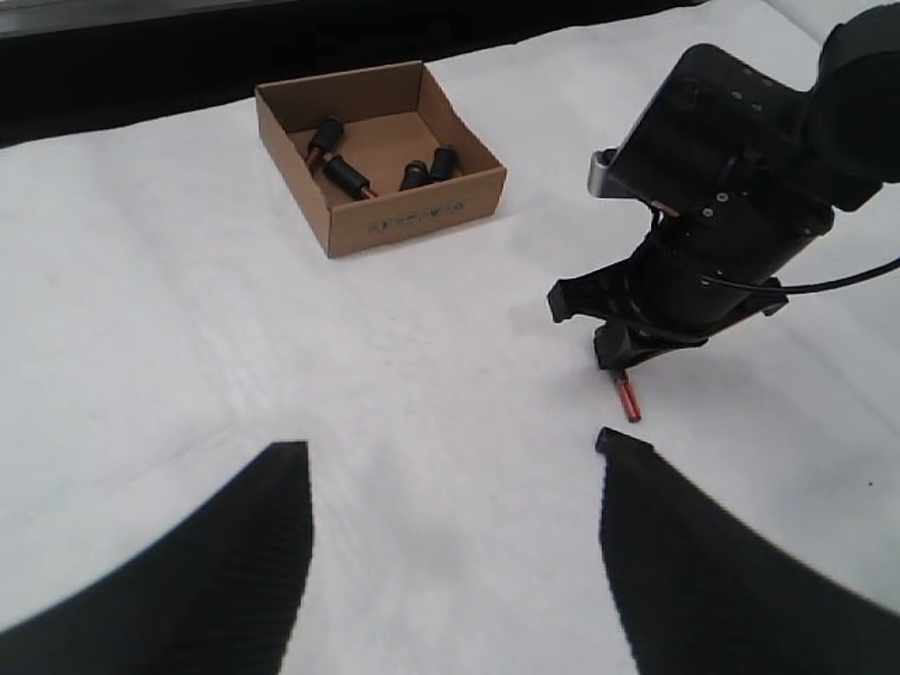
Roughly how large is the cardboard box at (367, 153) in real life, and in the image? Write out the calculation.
Actual span ≈ 15.5 cm
Edge pixels: (283, 175), (467, 128)
Span in pixels = √((467 − 283)² + (175 − 128)²) = 190 px
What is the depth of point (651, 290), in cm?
38.8
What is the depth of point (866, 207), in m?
0.671
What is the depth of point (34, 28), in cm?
53.2
